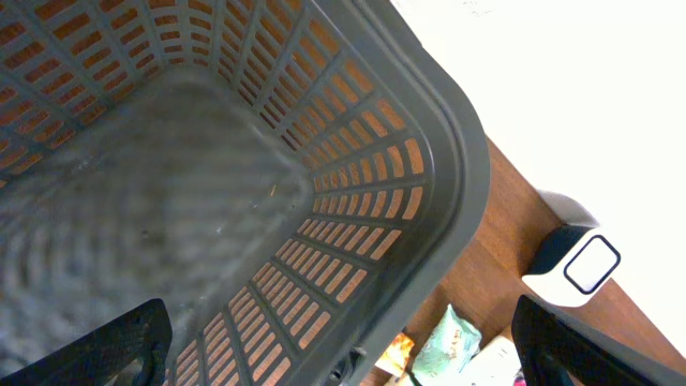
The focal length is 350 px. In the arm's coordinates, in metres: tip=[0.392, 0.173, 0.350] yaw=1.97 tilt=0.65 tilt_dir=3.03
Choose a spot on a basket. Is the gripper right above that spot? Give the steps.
Basket: at (450, 161)
Spot straight below the gripper: (242, 248)
Gap right in the image ~ 0.103 m
Gap up in the image ~ 0.067 m
Image right, in the arm's axes = (cos(yaw), sin(yaw)) = (cos(1.97), sin(1.97)) = (-0.389, 0.921)
Image up, in the arm's axes = (-sin(yaw), cos(yaw)) = (-0.921, -0.389)
Move = gap right * image right + gap up * image up = 0.103 * (-0.389, 0.921) + 0.067 * (-0.921, -0.389) = (-0.102, 0.069) m
Target = tip + move = (0.392, 0.173) + (-0.102, 0.069) = (0.290, 0.242) m
Length of the move = sqrt((-0.102)**2 + 0.069**2) = 0.123 m
Lined up (within 0.02 m)? 0.123 >= 0.02, so no
